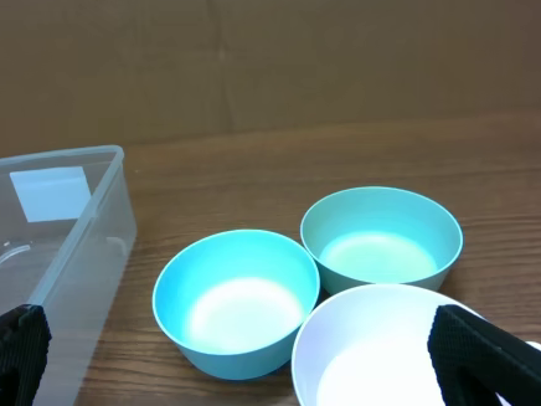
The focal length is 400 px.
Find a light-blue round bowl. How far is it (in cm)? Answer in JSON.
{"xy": [238, 283], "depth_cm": 34.3}
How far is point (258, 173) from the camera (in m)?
0.518
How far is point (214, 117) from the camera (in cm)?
62.8
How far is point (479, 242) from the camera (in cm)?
35.0
